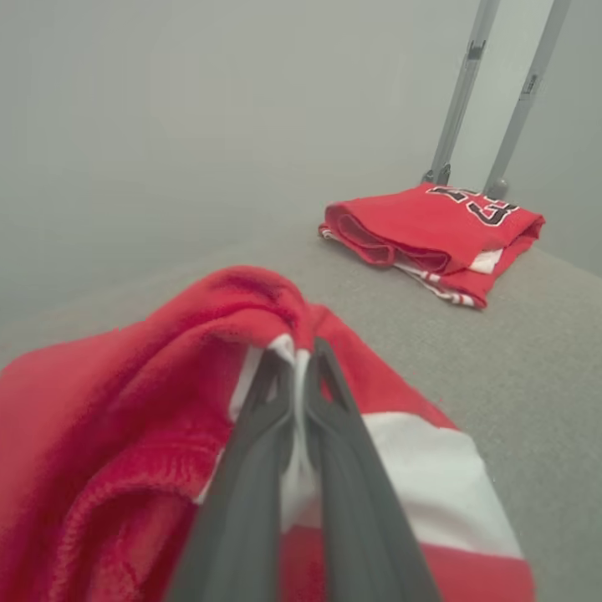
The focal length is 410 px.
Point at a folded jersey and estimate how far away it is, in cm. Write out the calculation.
Position in the image: (431, 229)
Edge pixels: (341, 201), (511, 264)
Size in the image = sqrt((511 - 341)^2 + (264 - 201)^2) = 181 px
Actual size: about 17.7 cm
Depth = focal length * actual size / size in the image = 410 * 17.7 / 181 = 40.1 cm
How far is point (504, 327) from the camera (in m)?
0.32
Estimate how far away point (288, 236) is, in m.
0.41
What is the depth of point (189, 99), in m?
0.53
